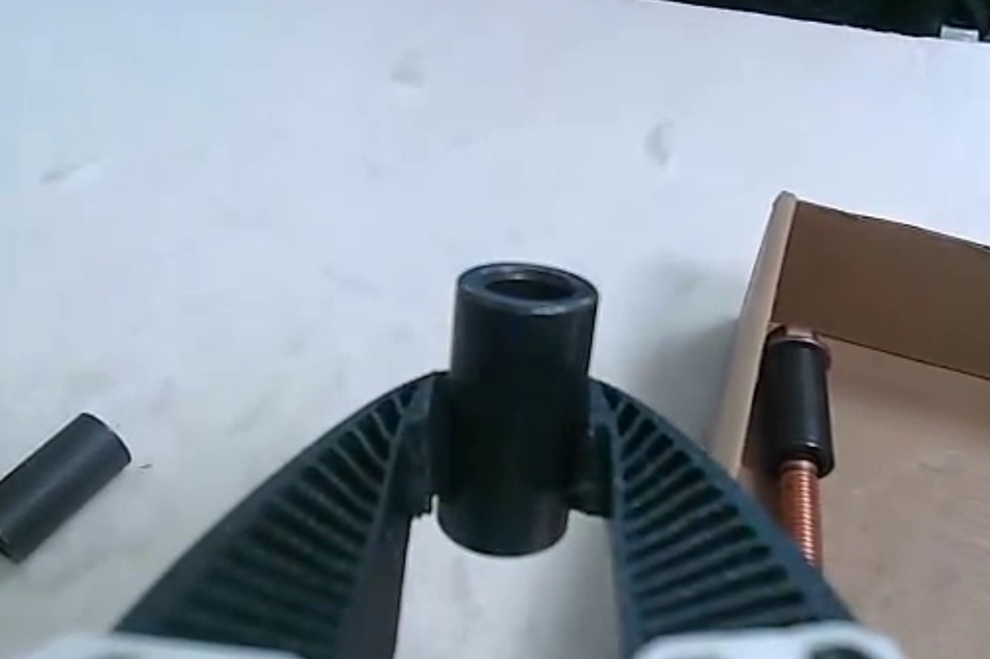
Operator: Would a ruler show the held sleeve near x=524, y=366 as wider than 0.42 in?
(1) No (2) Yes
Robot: (2)
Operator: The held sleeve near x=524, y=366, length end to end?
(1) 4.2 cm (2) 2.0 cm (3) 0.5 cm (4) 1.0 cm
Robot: (1)
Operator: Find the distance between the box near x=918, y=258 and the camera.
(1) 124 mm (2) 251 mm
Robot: (2)
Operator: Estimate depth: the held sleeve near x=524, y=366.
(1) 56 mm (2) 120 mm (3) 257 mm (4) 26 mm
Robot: (2)
